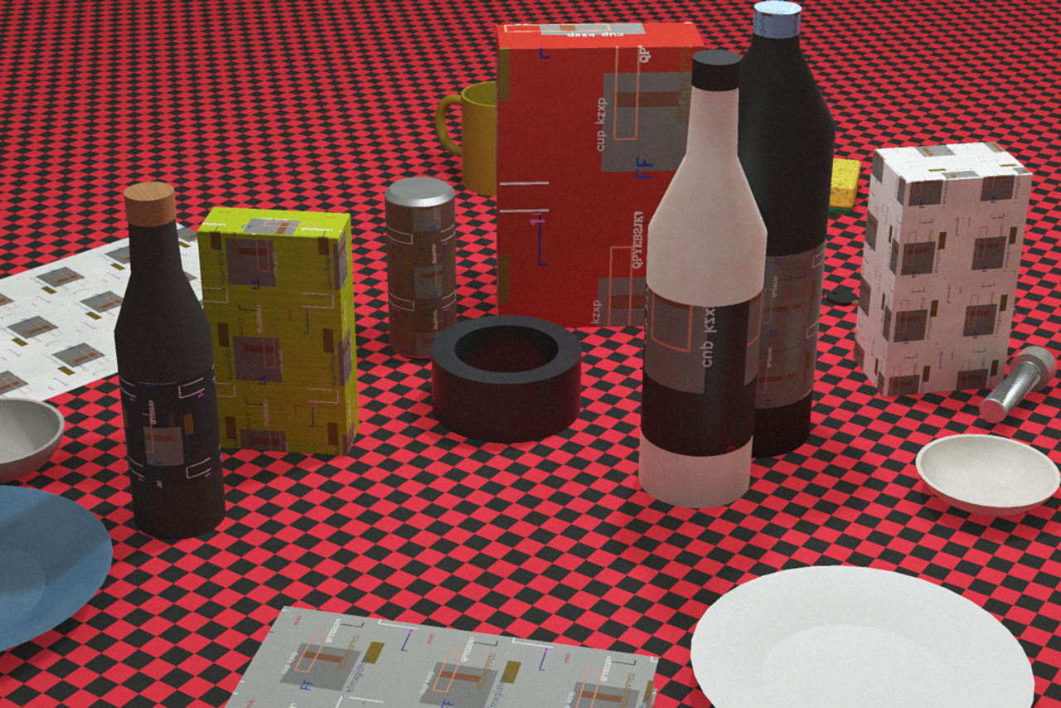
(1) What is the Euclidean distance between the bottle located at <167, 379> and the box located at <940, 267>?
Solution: Roughly 22.0 inches in a straight line.
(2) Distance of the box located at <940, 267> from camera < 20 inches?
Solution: No
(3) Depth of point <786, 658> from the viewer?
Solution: 41.7 inches, roughly.
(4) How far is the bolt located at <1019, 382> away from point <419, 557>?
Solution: ~18.6 inches
